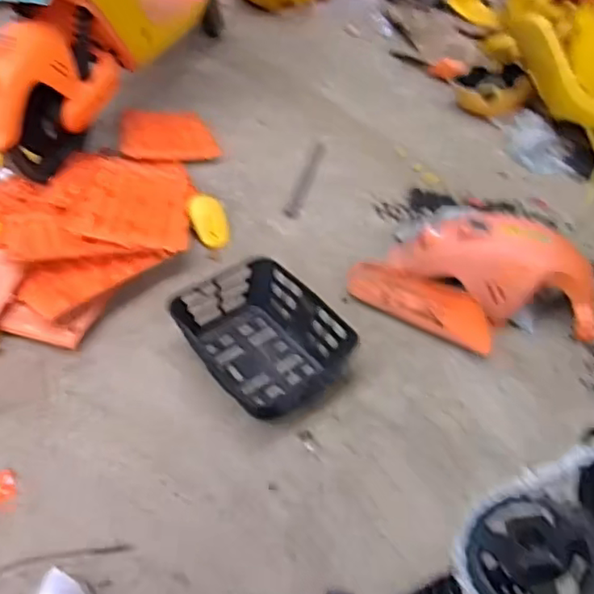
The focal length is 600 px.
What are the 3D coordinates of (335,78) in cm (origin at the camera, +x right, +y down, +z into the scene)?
(13.8, -78.9, 208.5)

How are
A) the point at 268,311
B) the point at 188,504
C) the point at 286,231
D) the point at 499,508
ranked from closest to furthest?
the point at 499,508, the point at 188,504, the point at 268,311, the point at 286,231

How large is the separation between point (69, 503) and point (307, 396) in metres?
0.45

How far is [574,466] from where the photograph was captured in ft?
1.40

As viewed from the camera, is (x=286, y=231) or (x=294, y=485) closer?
(x=294, y=485)

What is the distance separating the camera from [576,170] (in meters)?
1.66

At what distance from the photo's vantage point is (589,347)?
1.32 metres

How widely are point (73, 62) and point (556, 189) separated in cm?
131.6

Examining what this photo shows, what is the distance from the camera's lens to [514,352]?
1.28 metres

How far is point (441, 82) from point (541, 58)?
0.39m

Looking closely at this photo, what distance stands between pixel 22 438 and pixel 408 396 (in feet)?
2.38

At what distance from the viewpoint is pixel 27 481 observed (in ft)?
3.24

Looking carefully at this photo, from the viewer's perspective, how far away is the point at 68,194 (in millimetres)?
1381

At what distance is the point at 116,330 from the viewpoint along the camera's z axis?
3.910 ft

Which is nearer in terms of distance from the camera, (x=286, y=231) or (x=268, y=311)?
(x=268, y=311)

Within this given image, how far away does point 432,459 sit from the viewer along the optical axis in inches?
47.12

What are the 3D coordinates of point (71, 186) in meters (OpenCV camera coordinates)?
(-0.542, -0.266, 1.392)

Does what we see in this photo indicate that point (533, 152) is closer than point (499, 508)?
No

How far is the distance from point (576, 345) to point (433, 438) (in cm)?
38.1

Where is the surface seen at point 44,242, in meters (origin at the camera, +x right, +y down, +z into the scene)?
(-0.544, -0.119, 1.262)

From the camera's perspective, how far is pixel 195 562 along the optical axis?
37.41 inches

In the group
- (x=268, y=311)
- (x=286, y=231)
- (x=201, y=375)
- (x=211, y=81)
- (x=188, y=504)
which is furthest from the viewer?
(x=211, y=81)

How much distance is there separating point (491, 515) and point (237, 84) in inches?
71.70
